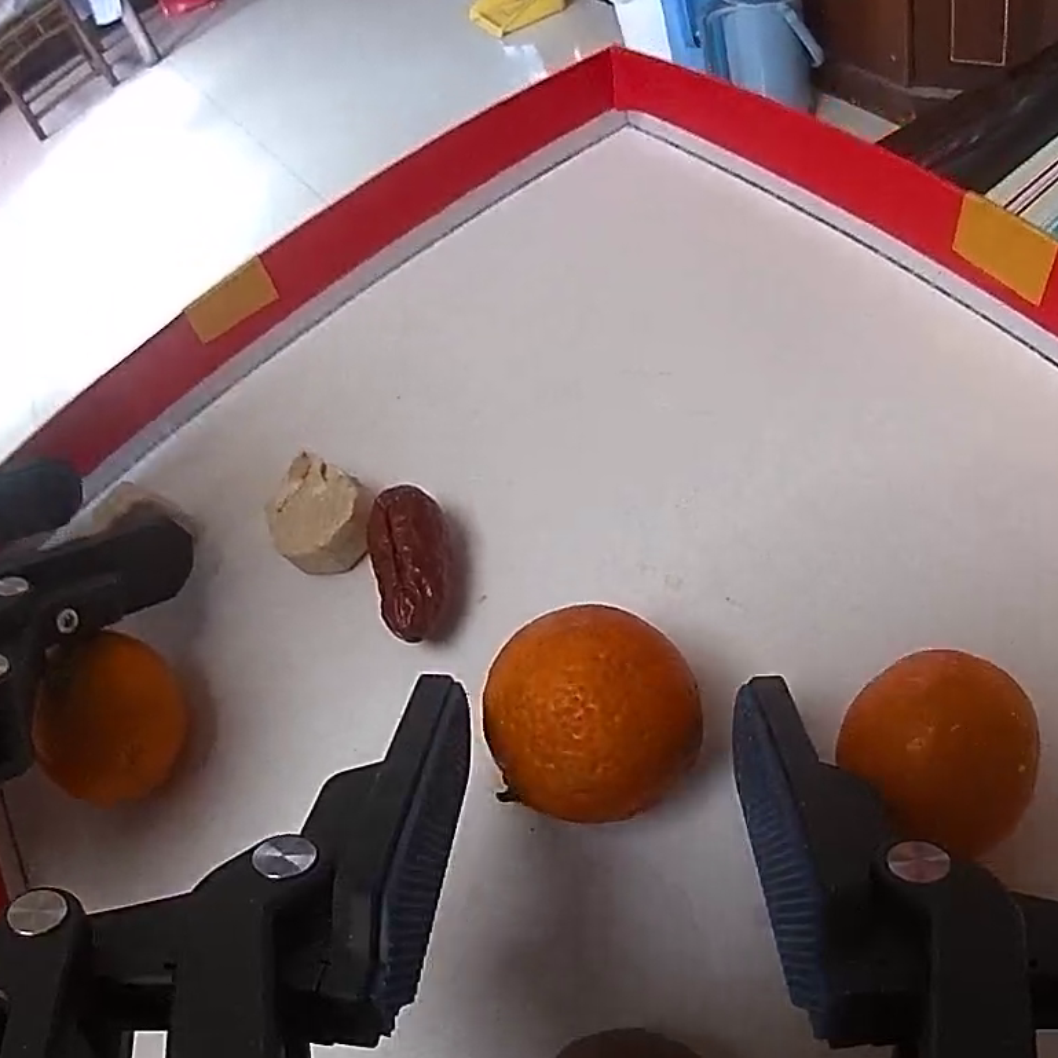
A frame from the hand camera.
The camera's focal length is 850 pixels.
The distance separating the orange located at x=595, y=720 and the redder date located at x=410, y=540 is roughly 5.8 cm.
The real-world width of the redder date located at x=410, y=540 is close to 1.6 cm.
The maximum extent of the redder date located at x=410, y=540 is roughly 2.9 cm.
